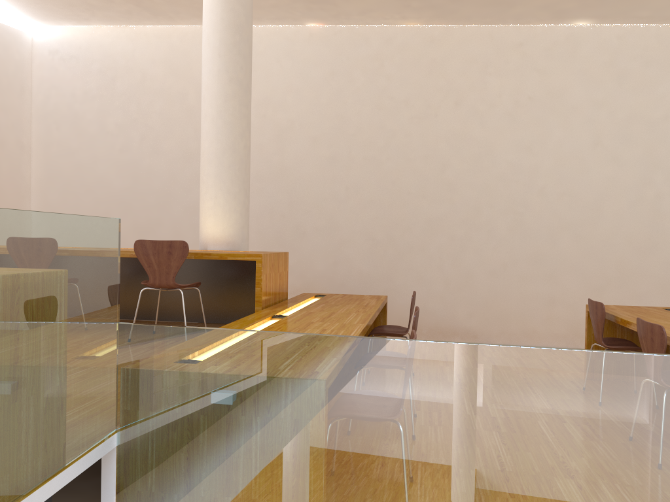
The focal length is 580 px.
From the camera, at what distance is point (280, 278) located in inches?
177

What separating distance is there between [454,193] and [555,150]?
3.71ft

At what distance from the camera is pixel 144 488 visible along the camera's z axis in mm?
2065

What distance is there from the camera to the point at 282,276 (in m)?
4.55

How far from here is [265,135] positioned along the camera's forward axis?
6.58m

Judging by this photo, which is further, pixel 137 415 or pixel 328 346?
pixel 137 415

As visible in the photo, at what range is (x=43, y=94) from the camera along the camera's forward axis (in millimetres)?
7010

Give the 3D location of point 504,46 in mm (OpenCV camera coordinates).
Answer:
(1797, -2172, 6163)

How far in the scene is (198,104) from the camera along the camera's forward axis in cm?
671

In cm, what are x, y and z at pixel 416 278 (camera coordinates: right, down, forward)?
(89, 30, 634)

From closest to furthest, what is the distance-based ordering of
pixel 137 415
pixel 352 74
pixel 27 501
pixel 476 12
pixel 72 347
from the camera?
1. pixel 27 501
2. pixel 72 347
3. pixel 137 415
4. pixel 476 12
5. pixel 352 74

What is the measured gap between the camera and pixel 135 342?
207cm

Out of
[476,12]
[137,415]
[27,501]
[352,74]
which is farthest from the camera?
[352,74]

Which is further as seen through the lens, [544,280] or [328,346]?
[544,280]

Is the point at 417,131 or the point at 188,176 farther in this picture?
the point at 188,176

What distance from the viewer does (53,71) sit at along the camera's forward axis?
22.9 feet

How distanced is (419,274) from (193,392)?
4.55 metres

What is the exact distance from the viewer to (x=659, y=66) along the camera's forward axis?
5932mm

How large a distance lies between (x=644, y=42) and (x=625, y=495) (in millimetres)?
5623

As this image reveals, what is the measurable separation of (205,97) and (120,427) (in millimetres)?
3440

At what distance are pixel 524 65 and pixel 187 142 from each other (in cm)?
383

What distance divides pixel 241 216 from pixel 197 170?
205 cm

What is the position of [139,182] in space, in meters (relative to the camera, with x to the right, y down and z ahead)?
(-2.30, -0.80, 6.83)
